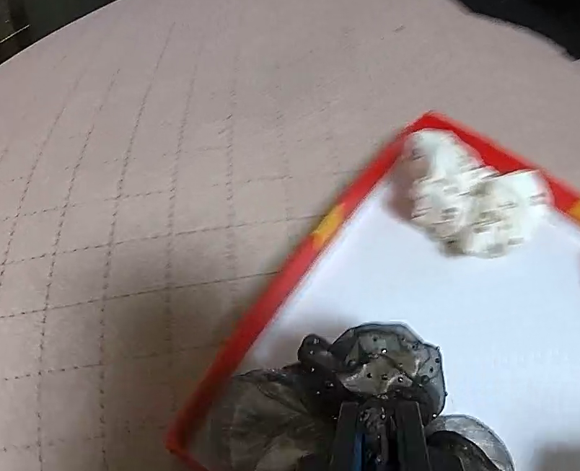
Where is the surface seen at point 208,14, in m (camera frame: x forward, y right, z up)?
(0.431, -0.096, 0.237)

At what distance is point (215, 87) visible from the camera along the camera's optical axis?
33.8 centimetres

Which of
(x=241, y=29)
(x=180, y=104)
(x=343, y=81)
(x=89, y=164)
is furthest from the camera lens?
(x=241, y=29)

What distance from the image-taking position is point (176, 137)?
0.974 ft

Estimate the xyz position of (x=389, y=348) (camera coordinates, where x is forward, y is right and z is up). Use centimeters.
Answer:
(14.0, 3.2, -3.7)

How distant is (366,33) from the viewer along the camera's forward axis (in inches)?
16.50

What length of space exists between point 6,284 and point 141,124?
0.478 ft

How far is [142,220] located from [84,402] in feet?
0.353

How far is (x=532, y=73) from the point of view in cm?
41.9

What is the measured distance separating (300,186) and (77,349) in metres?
0.158

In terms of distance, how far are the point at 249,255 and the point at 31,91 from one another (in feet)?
0.929

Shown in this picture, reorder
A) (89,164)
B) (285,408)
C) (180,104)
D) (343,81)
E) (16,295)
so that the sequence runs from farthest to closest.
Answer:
(343,81)
(180,104)
(89,164)
(16,295)
(285,408)

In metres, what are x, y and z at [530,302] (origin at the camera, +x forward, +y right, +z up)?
(0.226, 0.137, -0.036)

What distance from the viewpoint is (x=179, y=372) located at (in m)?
0.192

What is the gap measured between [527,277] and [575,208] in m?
0.075

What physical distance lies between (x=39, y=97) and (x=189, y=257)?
0.790 feet

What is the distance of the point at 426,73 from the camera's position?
1.258 ft

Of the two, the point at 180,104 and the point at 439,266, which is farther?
the point at 180,104

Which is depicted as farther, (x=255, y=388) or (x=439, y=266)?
(x=439, y=266)

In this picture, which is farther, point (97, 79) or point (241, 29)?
point (241, 29)

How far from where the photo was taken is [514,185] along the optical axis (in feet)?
0.727

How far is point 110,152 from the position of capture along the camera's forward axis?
28.5 cm

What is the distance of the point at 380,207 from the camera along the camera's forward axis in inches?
10.20
